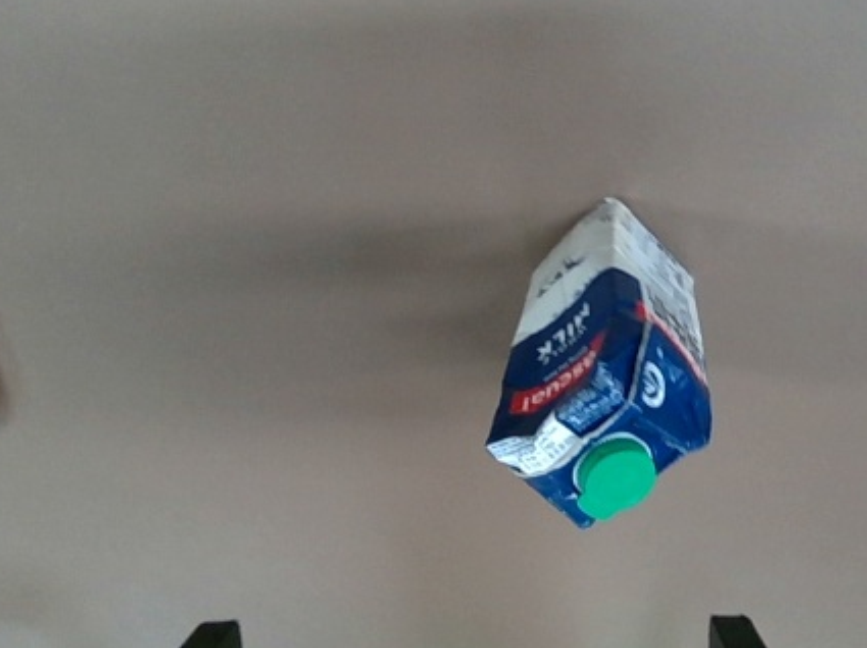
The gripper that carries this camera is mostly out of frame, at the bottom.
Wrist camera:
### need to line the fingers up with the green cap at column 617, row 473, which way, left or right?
Right.

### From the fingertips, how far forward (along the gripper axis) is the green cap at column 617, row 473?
Approximately 15.7 centimetres.

